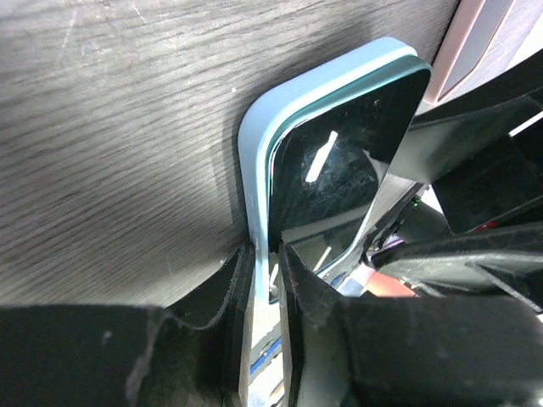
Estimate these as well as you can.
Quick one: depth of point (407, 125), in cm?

13.2

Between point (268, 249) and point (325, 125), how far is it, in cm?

5.9

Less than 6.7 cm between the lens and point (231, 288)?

nope

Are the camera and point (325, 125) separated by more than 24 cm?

nope

